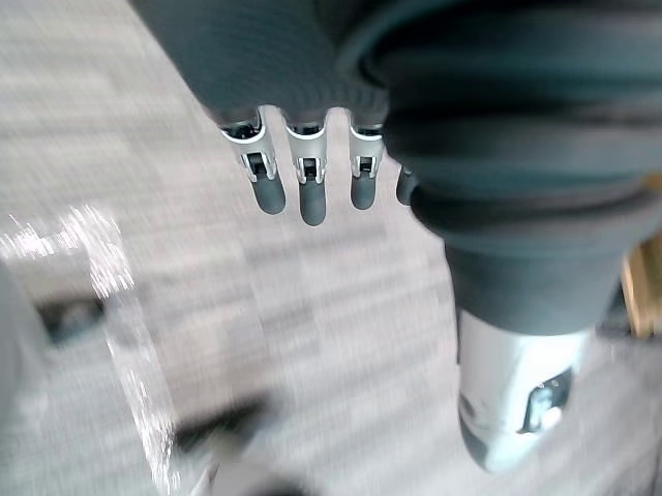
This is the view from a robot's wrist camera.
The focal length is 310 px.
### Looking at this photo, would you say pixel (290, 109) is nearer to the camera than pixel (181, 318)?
yes

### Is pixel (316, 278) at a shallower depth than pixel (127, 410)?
no

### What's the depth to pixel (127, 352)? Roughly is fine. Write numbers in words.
forty-seven centimetres

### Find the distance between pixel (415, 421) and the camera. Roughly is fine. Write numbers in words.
seventy-four centimetres

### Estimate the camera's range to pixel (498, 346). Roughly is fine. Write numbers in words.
six centimetres

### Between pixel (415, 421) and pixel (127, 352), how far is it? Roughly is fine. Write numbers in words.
sixty-two centimetres

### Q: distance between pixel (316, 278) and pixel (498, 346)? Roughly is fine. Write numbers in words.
fifty-seven centimetres

